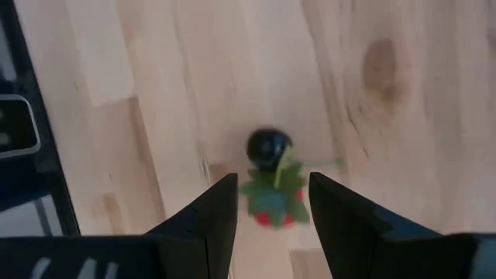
Give me the width of the dark cherry, please.
1. 46 mm
2. 22 mm
2

Give me the range from the camera to the dark cherry.
1. 145 mm
2. 62 mm
3. 94 mm
1

